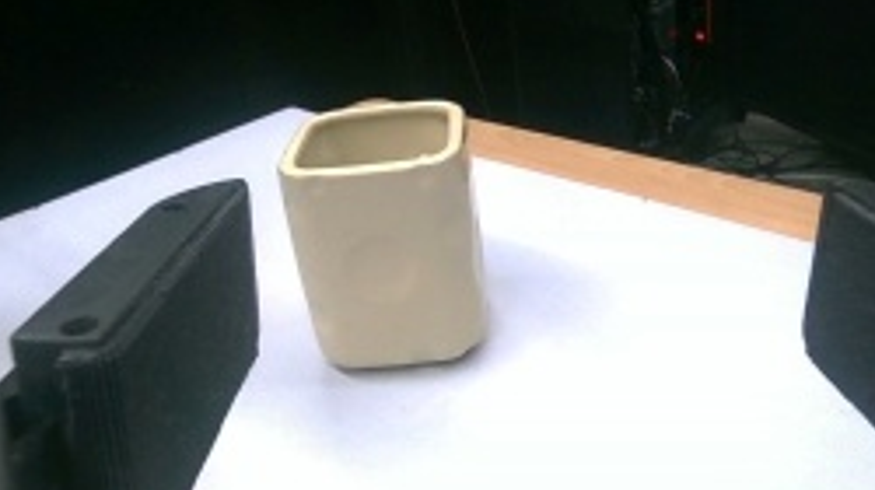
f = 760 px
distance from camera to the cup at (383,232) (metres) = 0.33
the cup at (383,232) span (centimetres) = 13
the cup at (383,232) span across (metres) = 0.08
